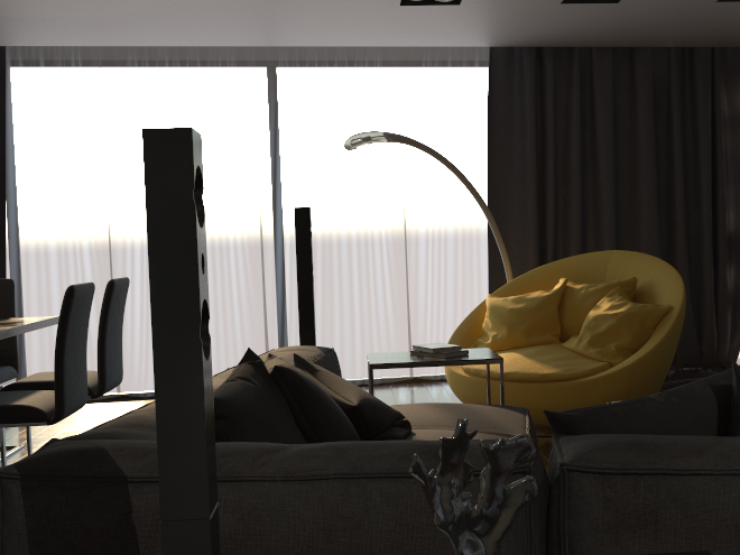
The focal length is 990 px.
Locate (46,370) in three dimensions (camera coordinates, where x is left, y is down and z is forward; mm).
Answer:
(2348, 679, 7355)

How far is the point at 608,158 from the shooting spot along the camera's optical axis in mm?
7381

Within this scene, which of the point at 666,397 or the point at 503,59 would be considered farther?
the point at 503,59

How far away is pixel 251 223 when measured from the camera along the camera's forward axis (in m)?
7.50

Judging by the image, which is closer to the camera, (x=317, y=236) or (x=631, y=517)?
(x=631, y=517)

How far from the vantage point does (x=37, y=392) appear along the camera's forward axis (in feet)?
14.5

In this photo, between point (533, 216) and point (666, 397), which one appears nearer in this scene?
point (666, 397)

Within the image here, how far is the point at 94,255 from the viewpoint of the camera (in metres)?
7.37

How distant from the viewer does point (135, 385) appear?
7.43 m

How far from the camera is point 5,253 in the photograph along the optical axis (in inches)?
280

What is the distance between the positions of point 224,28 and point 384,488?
16.7 feet

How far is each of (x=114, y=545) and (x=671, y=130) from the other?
648 cm

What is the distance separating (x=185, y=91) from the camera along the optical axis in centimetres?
745

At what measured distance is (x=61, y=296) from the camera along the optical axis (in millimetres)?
7375

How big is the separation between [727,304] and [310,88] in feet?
12.0

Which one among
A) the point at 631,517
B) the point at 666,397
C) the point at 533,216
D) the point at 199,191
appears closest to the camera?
the point at 199,191

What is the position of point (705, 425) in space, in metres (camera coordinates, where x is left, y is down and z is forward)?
(-0.72, 0.32, 2.07)

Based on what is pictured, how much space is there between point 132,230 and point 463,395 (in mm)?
2991

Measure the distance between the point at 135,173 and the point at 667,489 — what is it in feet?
20.1

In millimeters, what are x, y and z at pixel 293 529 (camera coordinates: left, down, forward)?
(141, 465, 1826)

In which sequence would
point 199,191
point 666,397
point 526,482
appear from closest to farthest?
point 526,482 → point 199,191 → point 666,397

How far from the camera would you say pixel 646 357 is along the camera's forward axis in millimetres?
5049

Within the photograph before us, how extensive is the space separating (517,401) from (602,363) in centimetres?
50
